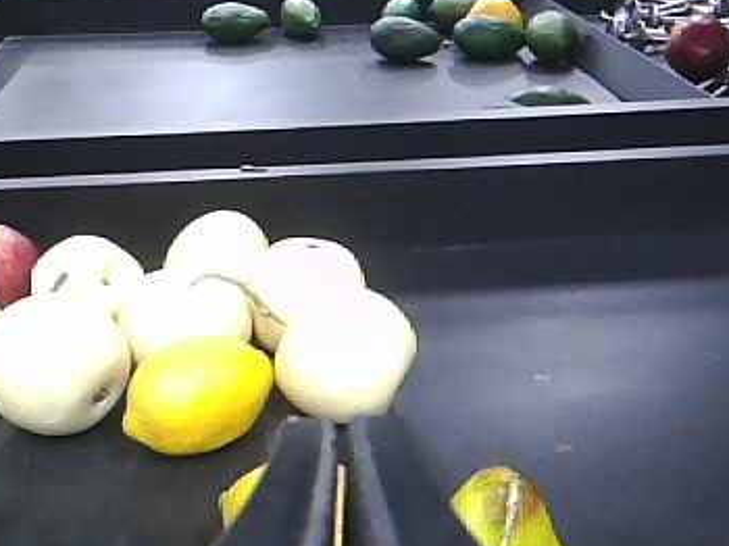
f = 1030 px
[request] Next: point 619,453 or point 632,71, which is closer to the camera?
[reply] point 619,453
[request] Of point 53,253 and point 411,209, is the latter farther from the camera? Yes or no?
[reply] yes
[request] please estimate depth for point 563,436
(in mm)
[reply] 613 mm
